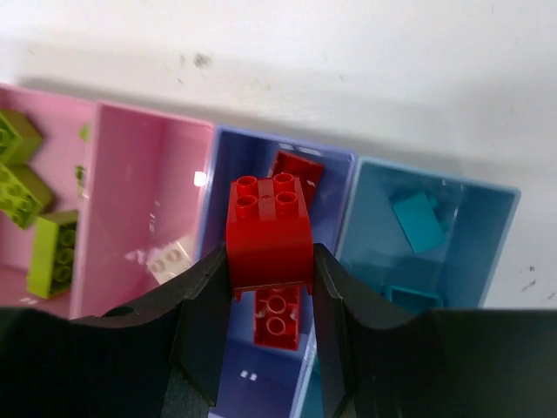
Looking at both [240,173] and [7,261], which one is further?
[7,261]

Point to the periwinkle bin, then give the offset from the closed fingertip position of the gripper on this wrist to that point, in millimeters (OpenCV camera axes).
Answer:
[239,366], offset (-28, 96, 96)

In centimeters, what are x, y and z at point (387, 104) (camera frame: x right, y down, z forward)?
(6.7, -6.7, 22.6)

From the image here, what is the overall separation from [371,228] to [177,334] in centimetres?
18.2

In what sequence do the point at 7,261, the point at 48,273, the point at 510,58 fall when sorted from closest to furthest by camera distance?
the point at 510,58, the point at 48,273, the point at 7,261

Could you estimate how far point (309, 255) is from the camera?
130 millimetres

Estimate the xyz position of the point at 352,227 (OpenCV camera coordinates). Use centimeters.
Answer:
(4.5, 1.5, 23.5)

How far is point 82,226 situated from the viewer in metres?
0.204

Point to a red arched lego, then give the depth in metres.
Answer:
(268, 228), 0.133 metres

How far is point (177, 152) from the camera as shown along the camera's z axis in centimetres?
25.8

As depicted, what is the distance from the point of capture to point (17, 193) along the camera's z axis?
27.0 centimetres

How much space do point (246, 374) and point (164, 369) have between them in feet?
0.641

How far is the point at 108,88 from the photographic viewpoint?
0.877 feet

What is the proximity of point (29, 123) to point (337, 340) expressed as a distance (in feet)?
1.043

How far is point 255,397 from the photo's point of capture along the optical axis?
0.220m

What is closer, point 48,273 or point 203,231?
point 203,231

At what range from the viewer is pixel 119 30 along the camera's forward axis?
0.260 metres

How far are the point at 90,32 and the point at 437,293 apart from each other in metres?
0.322

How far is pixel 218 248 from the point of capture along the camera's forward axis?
0.134 m
